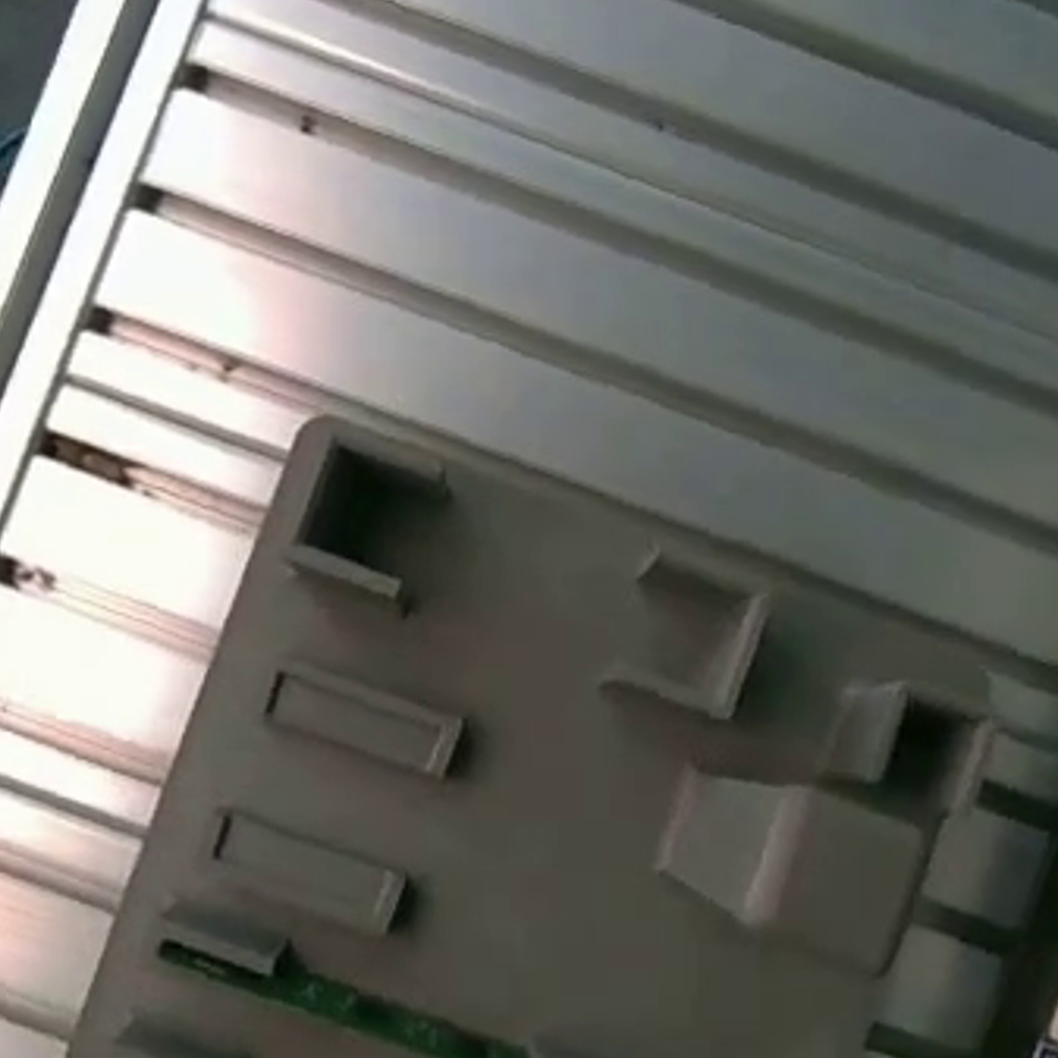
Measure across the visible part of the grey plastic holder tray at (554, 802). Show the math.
Physical size ≈ 21.4 cm
Opposite edges: (187, 735), (873, 991)
Apparent size = √((873 - 187)² + (991 - 735)²) = 732 px
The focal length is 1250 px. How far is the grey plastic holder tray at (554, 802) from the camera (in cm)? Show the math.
Depth = focal length · physical size / apparent size = 1250 · 21.4 / 732 = 36.5 cm
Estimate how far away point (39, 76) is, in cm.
123.0
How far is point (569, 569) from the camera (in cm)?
36.4
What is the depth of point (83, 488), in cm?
36.8
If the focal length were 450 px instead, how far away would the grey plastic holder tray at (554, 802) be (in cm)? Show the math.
Depth = focal length · physical size / apparent size = 450 · 21.4 / 732 = 13.2 cm
